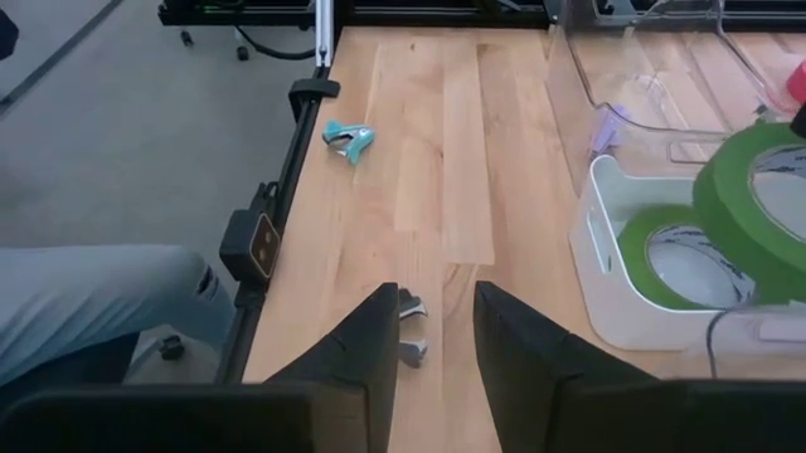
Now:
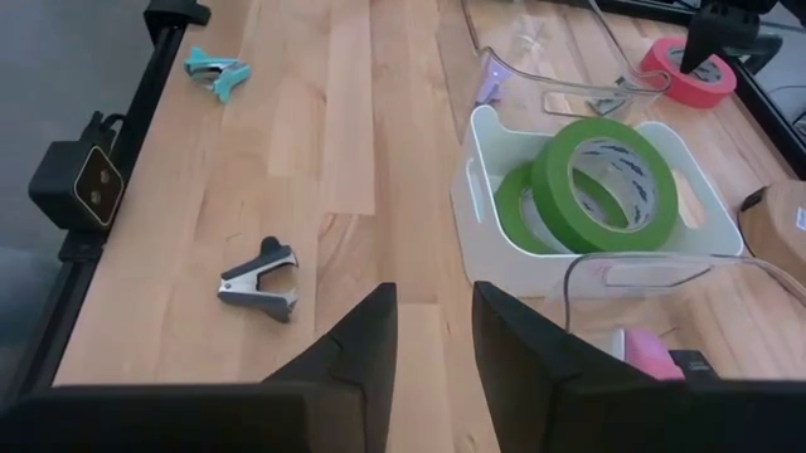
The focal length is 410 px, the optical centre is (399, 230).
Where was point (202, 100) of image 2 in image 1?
[336, 164]
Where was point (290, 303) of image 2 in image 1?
[421, 350]
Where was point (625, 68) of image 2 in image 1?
[765, 96]
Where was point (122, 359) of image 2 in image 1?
hidden
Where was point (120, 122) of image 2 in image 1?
[274, 188]
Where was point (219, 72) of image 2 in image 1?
[350, 138]
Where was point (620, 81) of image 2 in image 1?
[761, 110]
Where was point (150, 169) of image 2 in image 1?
[298, 227]
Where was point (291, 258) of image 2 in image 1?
[421, 308]
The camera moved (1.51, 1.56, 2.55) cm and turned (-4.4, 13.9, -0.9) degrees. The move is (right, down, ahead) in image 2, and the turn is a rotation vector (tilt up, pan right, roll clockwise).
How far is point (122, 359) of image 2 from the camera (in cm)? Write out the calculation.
Same point in image 1: hidden, so can't triangulate
Depth ≈ 25.3 cm
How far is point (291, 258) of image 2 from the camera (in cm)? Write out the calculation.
Same point in image 1: (421, 308)
Lens distortion: small
With the camera's turn undone = (421, 308) rotated by (4.4, -13.9, 0.9) degrees = (320, 276)
Disparity in x = 320 - 291 = 29 px
Pixels from centre = 320 - 399 = -79 px
Depth = (focal length × move right - pixels from centre × move ahead) / disparity = (410 × 1.51 - (-79) × 2.55) / 29 = (619.1 - (-201.45)) / 29 = 820.55 / 29 = 28.3 cm
